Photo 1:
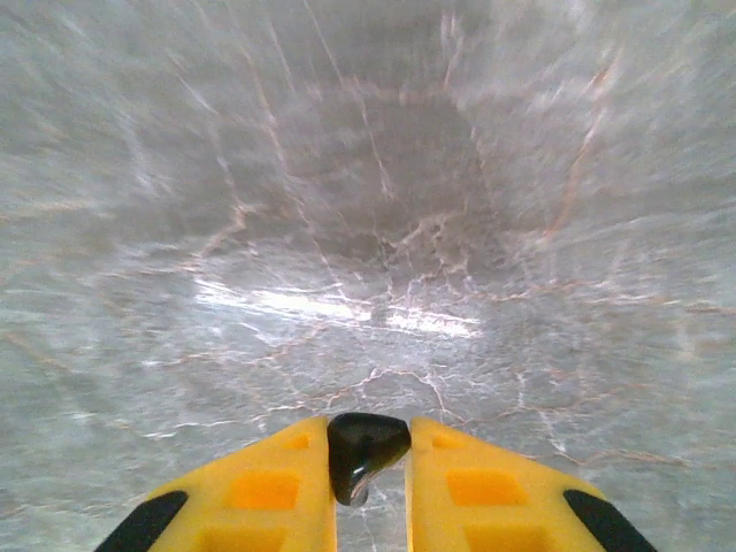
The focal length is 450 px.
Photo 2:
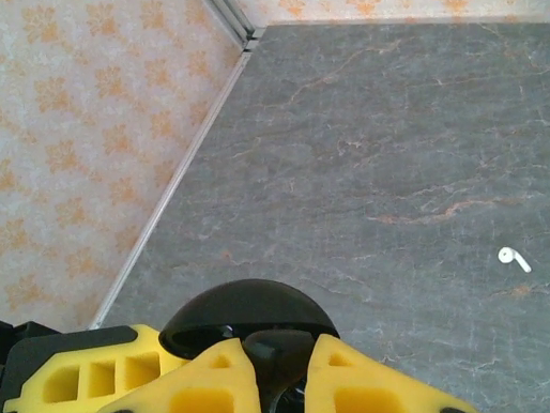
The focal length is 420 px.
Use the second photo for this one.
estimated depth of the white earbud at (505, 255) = 16.7 inches
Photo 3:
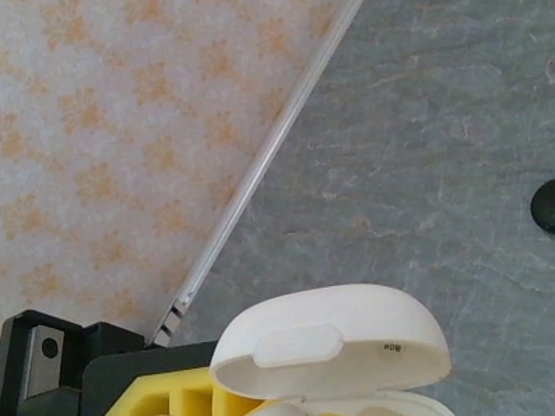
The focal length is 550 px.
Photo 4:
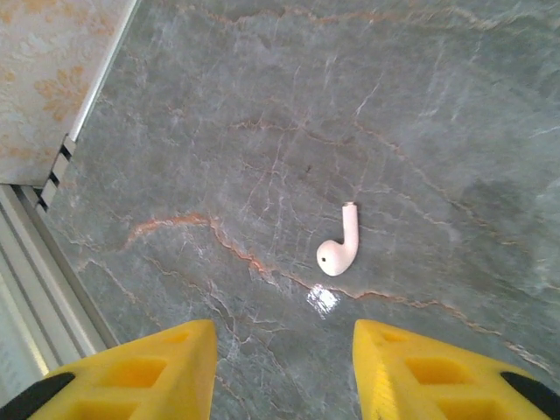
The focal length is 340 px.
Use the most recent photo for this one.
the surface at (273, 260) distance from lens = 6.9 inches
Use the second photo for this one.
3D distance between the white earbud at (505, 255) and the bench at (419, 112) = 8.8 inches
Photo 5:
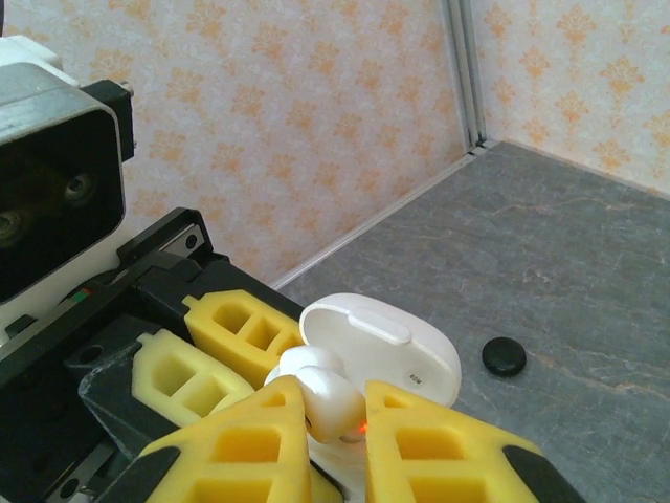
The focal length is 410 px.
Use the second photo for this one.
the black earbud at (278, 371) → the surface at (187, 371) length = 0.8 inches
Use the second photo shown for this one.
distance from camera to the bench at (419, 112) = 21.8 inches
